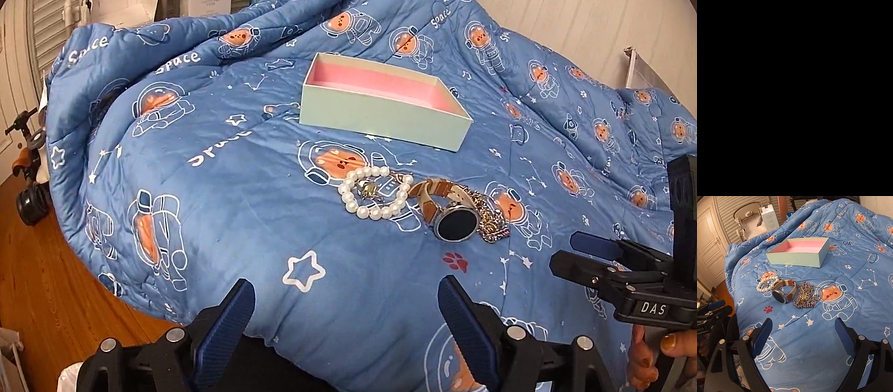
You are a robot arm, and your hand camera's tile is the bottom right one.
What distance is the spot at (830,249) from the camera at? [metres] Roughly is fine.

0.32 metres.

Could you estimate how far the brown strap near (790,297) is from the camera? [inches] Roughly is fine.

8 inches.

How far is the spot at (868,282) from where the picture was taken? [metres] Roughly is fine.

0.18 metres.

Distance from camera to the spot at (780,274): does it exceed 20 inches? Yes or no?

No.

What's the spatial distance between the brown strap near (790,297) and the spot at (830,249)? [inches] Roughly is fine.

10 inches.

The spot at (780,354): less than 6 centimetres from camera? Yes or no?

No.

